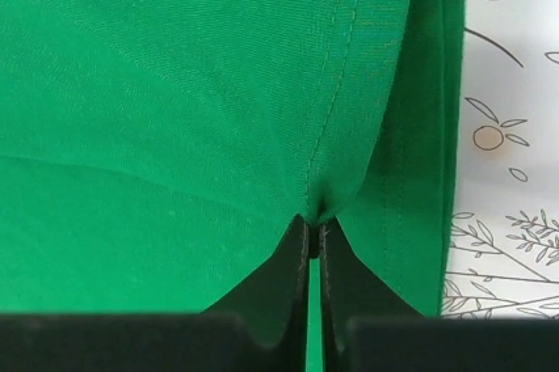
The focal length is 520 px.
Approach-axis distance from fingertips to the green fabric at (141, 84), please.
Around 59 millimeters forward.
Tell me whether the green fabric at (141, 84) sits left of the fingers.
yes
